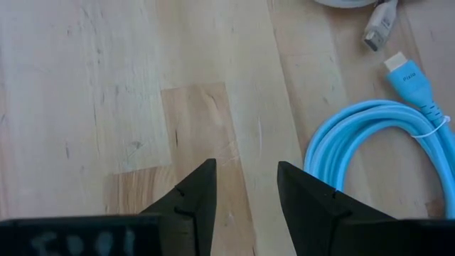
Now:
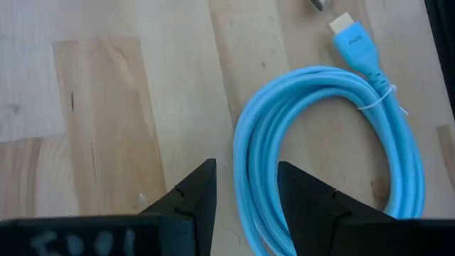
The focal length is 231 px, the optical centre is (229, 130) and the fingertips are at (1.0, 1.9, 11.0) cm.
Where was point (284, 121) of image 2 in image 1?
[348, 150]
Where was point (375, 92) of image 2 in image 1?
[428, 122]
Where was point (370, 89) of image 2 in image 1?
[424, 120]
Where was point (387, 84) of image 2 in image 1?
[441, 116]
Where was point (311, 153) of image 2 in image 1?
[370, 179]
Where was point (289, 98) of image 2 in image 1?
[352, 129]
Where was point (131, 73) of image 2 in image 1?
[219, 113]
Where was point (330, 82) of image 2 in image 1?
[387, 115]
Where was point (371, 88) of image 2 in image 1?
[425, 119]
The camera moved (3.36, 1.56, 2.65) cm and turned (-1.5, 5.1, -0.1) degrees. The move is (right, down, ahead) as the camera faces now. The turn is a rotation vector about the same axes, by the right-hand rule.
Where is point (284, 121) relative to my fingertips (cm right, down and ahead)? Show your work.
Match in image 1: (348, 150)
Lens distortion: small
Corrected for the turn = (348, 150) rotated by (1.5, -5.1, 0.1) degrees = (323, 143)
Shift in x = 323 − 284 = 39 px
Pixels from centre = 323 − 229 = 94 px
Depth = (focal length × move right − pixels from centre × move ahead) / shift = (231 × 3.36 − 94 × 2.65) / 39 = (776.16 − 249.1) / 39 = 527.06 / 39 = 13.5 cm
Right of the camera = (x − centre x) × depth / focal length = (284 − 229) × 13.5 / 231 = 3.2 cm
Down from the camera = (y − centre y) × depth / focal length = (121 − 130) × 13.5 / 231 = -0.5 cm
Offset = (right, down, depth) − fingertips = (3.2, -0.5, 13.5) − (1.0, 1.9, 11.0) = (2.2, -2.4, 2.5) cm
Between the fingers? no
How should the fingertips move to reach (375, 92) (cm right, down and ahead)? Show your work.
Match in image 1: (428, 122)
Lens distortion: small
Corrected for the turn = (428, 122) rotated by (1.5, -5.1, 0.1) degrees = (395, 117)
Shift in y = 117 − 92 = 25 px
Pixels from centre = 117 − 130 = -13 px
Depth = (focal length × move down − pixels from centre × move ahead) / shift = (231 × 1.56 − (-13) × 2.65) / 25 = (360.36 − (-34.45)) / 25 = 394.81 / 25 = 15.8 cm
Right of the camera = (x − centre x) × depth / focal length = (375 − 229) × 15.8 / 231 = 10.0 cm
Down from the camera = (y − centre y) × depth / focal length = (92 − 130) × 15.8 / 231 = -2.6 cm
Offset = (right, down, depth) − fingertips = (10.0, -2.6, 15.8) − (1.0, 1.9, 11.0) = (9.0, -4.5, 4.8) cm
Between the fingers? no
